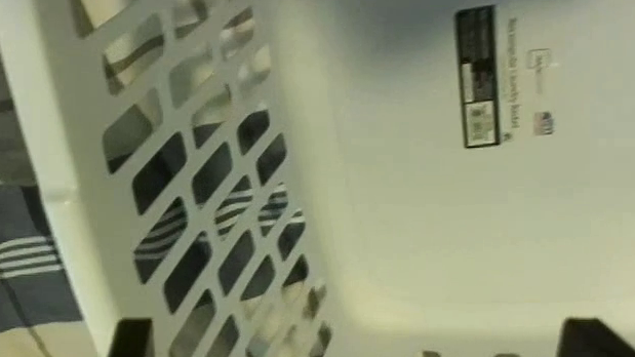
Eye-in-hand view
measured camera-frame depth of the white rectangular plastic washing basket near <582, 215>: 57.0 centimetres
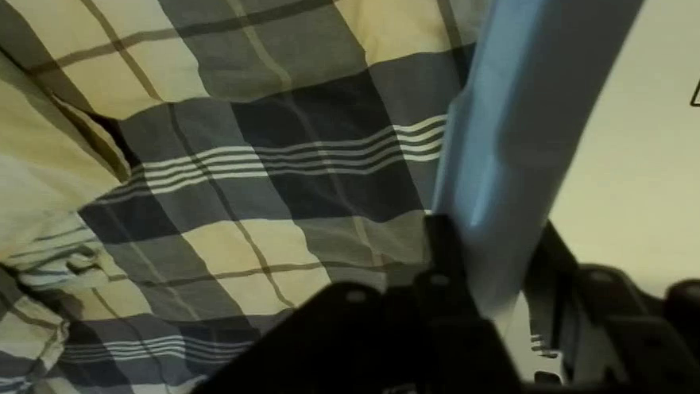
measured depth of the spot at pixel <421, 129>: 48.3 centimetres
